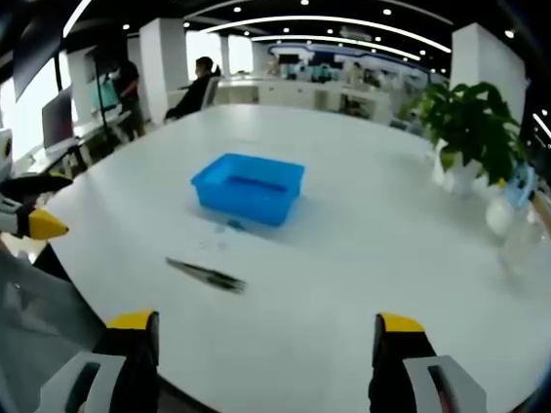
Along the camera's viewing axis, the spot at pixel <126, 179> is 0.445 m out.
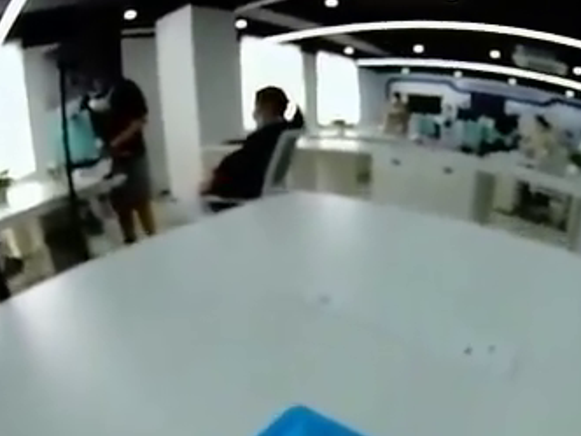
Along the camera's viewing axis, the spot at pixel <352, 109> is 6.034 m out.
